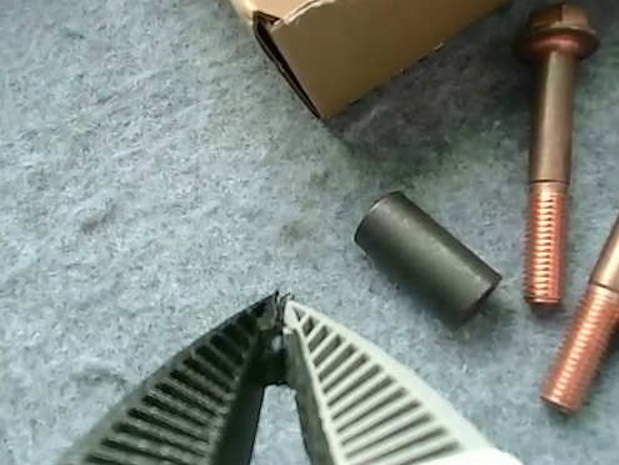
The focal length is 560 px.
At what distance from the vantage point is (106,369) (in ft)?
0.55

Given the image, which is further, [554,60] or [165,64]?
[165,64]

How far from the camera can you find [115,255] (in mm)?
177

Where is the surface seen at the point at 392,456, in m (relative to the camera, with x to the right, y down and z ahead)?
(0.012, 0.033, 0.082)

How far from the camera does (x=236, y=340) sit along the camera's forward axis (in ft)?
0.38

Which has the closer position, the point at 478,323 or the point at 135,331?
the point at 478,323

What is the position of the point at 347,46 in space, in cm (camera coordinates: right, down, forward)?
(0.9, -4.6, 13.8)

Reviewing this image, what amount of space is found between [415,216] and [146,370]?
0.293ft

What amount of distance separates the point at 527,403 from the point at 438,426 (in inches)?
2.29

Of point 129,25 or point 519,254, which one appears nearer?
point 519,254

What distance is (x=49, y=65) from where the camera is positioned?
204 millimetres

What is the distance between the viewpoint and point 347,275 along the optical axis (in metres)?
0.15

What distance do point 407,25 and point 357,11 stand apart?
0.02 m

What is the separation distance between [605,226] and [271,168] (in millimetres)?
91

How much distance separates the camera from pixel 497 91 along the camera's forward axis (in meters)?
0.15

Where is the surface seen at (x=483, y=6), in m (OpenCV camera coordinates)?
(0.048, -0.063, 0.157)

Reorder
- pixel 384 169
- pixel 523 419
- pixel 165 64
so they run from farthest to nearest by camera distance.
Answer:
1. pixel 165 64
2. pixel 384 169
3. pixel 523 419

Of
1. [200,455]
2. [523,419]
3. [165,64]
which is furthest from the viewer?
[165,64]

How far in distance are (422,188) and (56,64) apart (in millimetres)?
140

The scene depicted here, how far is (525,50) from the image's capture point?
0.483ft

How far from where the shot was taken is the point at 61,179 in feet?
0.62

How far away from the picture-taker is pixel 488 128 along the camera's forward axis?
0.500ft
